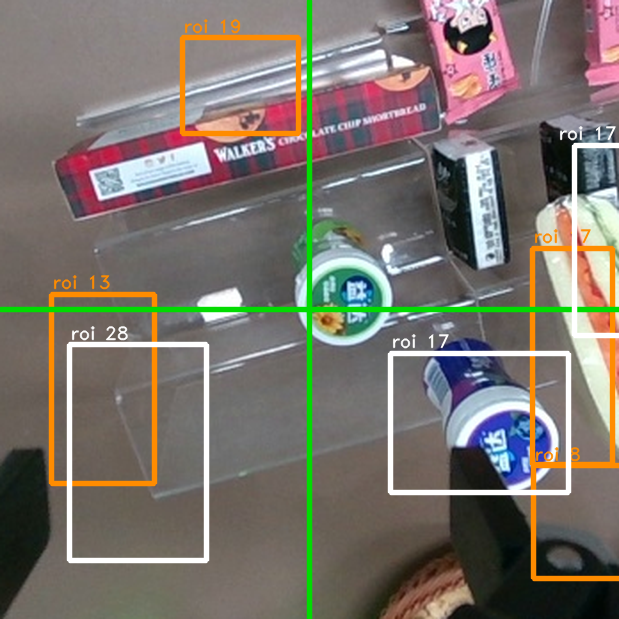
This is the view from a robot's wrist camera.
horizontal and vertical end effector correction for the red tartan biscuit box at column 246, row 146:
Left 23 mm and up 62 mm
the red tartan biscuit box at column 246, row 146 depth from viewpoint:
421 mm
